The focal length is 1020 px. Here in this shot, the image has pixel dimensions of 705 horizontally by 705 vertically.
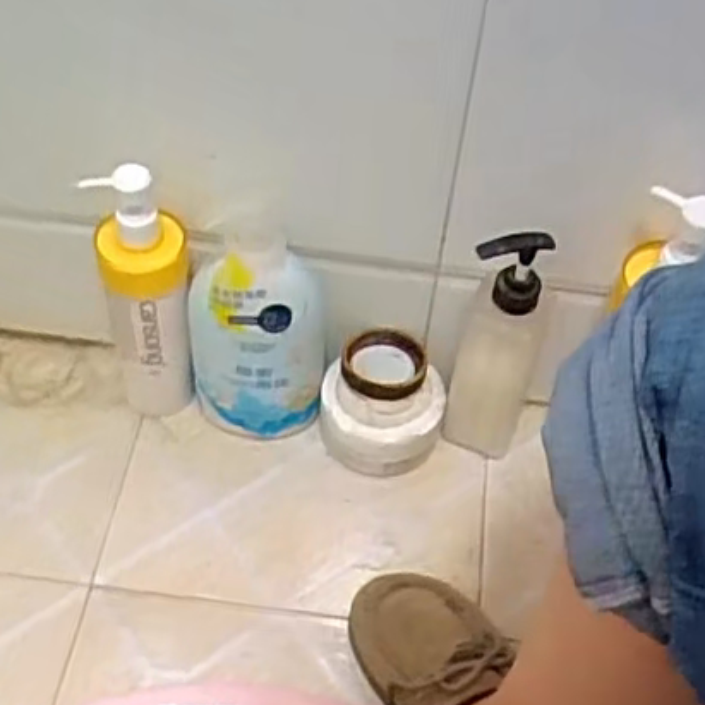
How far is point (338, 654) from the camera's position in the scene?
2.600 feet

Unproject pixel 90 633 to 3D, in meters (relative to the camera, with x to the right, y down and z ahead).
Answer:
(-0.200, 0.214, 0.772)

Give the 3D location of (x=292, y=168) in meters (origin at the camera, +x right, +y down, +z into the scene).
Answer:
(-0.062, -0.190, 1.072)

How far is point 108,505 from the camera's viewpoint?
2.790ft

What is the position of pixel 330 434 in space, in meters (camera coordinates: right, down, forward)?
(-0.020, 0.073, 0.899)

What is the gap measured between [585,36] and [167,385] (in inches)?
17.80

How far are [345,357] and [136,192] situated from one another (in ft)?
0.796

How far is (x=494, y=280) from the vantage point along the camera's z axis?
83.1 cm

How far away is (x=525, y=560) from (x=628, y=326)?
18.64 inches

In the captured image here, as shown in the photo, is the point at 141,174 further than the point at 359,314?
No

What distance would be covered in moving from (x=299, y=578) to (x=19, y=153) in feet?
1.330

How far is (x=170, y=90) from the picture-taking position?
3.068 feet

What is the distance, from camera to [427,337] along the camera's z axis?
943 mm

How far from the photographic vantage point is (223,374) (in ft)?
2.801

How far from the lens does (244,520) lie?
0.858 meters

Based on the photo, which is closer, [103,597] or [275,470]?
[103,597]

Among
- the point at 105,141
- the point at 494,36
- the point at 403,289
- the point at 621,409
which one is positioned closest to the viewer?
the point at 621,409

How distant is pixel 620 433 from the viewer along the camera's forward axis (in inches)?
16.05

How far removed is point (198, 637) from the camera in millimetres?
788

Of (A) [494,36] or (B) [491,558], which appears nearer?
(A) [494,36]

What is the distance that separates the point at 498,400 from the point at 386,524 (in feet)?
0.545

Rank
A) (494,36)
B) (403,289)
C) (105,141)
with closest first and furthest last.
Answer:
(494,36), (105,141), (403,289)

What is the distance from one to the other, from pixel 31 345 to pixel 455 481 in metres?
0.420
